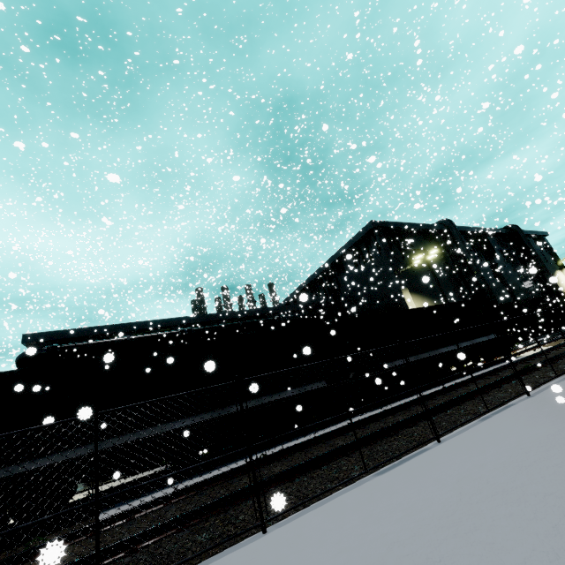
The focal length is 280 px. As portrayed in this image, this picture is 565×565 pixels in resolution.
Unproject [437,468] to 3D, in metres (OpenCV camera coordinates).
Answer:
(2.62, 3.14, 4.77)

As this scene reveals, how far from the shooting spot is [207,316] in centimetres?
2822

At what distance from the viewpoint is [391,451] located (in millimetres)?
5555

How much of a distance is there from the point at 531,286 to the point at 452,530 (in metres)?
50.2

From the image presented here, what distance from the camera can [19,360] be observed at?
21.0m

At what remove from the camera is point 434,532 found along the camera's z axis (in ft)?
10.3

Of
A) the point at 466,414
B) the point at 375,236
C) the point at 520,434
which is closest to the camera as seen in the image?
the point at 520,434

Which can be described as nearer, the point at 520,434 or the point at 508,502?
the point at 508,502

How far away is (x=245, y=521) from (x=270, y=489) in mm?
1072

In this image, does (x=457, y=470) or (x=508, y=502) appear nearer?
(x=508, y=502)

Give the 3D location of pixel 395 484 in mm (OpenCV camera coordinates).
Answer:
(1832, 3283, 4598)

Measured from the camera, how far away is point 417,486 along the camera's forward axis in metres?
4.29

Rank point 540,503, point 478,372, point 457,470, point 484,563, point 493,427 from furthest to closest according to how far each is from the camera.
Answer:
point 478,372 > point 493,427 > point 457,470 > point 540,503 > point 484,563

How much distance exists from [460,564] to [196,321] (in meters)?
26.9

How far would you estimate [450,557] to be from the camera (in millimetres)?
2764

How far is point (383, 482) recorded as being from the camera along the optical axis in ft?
15.7

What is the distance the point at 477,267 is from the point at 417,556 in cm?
3649

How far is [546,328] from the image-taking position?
36.8 meters

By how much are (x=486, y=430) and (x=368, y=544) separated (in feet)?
14.5

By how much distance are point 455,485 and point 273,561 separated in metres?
2.70

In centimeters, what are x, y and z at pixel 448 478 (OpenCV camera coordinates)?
(251, 296, 426)

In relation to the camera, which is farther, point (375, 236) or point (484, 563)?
point (375, 236)

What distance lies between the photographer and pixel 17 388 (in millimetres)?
6219
